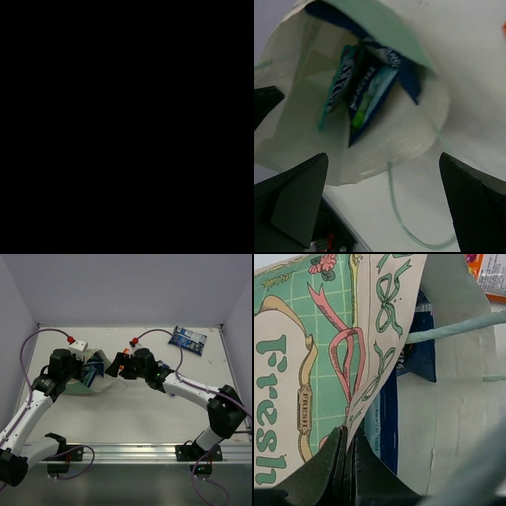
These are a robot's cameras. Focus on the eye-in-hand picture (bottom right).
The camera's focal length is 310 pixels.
In this picture, how far from the camera is the point at <355, 359>? about 148 millimetres
I need to know: is the point at <272, 425> over 300 millimetres from the camera? Write 1 for yes and 0 for no. 0
What's the camera depth reading for the point at <304, 397>? about 159 millimetres
Say how much deeper the point at <428, 445> sits than the point at <355, 329>. about 132 millimetres
Which is closer to the camera if you compare the point at <450, 270> and the point at <449, 352>? the point at <450, 270>
